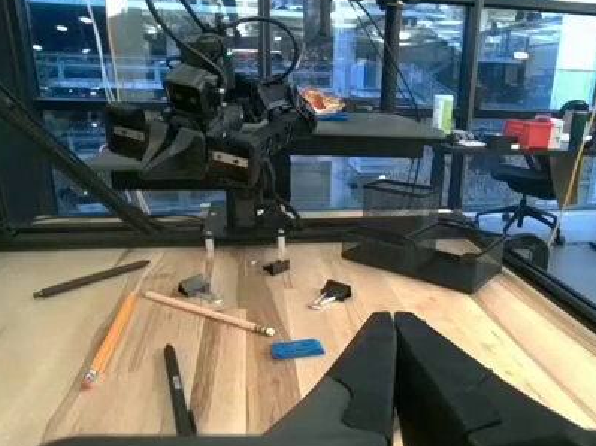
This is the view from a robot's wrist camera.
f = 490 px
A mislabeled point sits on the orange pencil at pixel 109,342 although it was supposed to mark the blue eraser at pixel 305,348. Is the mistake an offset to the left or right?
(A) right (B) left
B
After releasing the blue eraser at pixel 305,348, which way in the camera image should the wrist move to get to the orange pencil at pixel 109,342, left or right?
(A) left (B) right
A
